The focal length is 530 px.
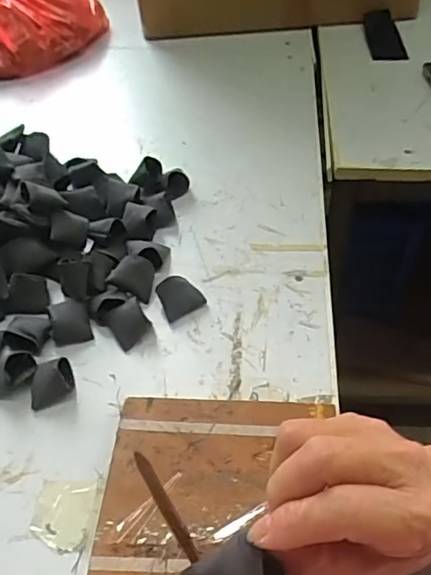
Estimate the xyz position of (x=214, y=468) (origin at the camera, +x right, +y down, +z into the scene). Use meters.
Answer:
(0.000, 0.143, 0.404)

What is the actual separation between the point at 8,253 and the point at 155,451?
0.273 meters

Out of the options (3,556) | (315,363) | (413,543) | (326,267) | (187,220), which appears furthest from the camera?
(187,220)

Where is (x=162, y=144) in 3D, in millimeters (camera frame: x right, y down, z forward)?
(-64, -180, 723)

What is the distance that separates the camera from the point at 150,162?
650 mm

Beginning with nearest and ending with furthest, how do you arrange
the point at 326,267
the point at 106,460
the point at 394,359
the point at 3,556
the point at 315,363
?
1. the point at 3,556
2. the point at 106,460
3. the point at 315,363
4. the point at 326,267
5. the point at 394,359

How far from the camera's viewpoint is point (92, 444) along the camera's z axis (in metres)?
0.437

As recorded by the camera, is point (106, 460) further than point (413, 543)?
Yes

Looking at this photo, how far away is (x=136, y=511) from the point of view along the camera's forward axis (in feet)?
1.254

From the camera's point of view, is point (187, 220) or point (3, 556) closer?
point (3, 556)

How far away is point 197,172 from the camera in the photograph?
681mm

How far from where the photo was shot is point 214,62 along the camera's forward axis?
0.878 m

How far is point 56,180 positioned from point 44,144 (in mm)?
112

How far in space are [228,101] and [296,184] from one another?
28.3 cm

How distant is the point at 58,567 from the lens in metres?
0.372

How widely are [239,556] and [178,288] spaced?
34.3 centimetres

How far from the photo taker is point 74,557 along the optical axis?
377 mm

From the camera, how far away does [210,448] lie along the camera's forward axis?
41.3 cm

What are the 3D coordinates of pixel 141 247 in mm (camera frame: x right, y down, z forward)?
(-73, -38, 562)

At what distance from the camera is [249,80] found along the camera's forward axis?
878 millimetres

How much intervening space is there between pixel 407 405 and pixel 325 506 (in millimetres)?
1050

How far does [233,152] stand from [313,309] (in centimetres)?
28.2

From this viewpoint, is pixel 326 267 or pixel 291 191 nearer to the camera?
pixel 326 267
